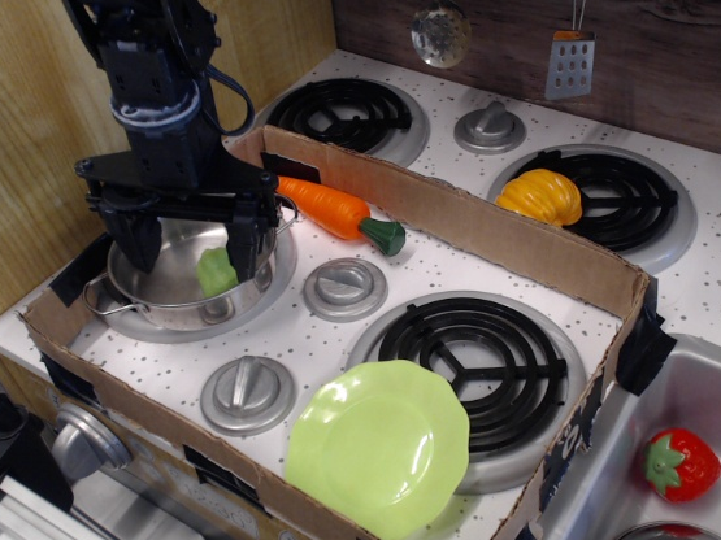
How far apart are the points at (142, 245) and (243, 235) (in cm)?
6.4
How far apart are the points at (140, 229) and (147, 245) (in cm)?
1.3
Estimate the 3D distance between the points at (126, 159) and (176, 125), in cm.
6.2
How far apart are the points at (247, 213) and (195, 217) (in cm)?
3.2
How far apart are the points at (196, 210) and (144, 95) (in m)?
0.075
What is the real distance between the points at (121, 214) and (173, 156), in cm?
5.2
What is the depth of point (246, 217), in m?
0.393
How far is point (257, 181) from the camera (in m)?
0.389
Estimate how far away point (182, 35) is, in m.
0.326
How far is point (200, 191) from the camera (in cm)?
38.5
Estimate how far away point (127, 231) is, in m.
0.408
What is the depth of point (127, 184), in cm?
38.8
